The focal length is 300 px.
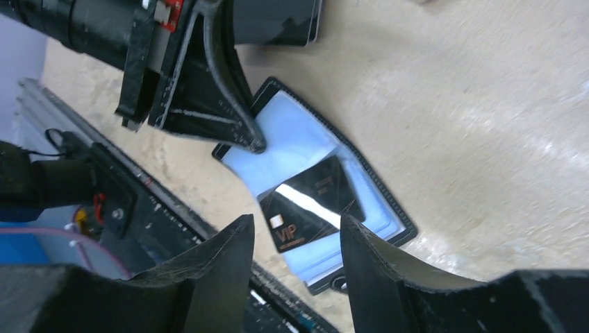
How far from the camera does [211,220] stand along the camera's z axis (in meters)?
0.317

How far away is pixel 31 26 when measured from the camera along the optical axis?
16.7cm

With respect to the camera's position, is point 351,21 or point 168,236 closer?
point 351,21

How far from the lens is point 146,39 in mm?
155

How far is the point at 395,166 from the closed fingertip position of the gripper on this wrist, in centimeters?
10.2

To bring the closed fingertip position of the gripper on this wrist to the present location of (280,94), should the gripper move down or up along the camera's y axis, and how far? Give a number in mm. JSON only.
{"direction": "up", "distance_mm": 80}

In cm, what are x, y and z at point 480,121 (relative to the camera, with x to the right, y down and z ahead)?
(11.3, -3.1, 18.7)

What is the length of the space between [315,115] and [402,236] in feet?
0.349

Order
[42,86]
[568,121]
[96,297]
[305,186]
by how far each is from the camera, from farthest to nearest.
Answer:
[42,86], [305,186], [568,121], [96,297]

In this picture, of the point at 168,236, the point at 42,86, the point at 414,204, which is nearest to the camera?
the point at 414,204

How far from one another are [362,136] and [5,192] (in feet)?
1.199

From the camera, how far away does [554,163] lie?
17.0 centimetres

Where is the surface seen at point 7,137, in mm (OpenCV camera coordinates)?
(-556, -64, 566)

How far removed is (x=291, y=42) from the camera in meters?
0.225

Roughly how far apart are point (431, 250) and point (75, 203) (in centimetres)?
43.2

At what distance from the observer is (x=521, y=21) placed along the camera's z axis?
17.4 cm

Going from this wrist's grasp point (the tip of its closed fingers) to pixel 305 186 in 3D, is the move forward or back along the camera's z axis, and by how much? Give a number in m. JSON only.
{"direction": "forward", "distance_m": 0.090}

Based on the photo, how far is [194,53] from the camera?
17.9cm

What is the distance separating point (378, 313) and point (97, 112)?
1.575 ft

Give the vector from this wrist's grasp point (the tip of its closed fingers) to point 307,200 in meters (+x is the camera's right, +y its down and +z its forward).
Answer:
(0.008, -0.002, 0.091)

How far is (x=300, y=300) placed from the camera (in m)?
0.266

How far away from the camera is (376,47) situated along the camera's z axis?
0.218 meters

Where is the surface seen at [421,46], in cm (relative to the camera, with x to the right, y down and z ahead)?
(8.2, -8.4, 20.2)

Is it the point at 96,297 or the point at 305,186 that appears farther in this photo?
the point at 305,186

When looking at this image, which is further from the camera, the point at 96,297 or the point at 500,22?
the point at 500,22

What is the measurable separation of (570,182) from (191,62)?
232 millimetres

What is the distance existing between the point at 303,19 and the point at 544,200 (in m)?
0.195
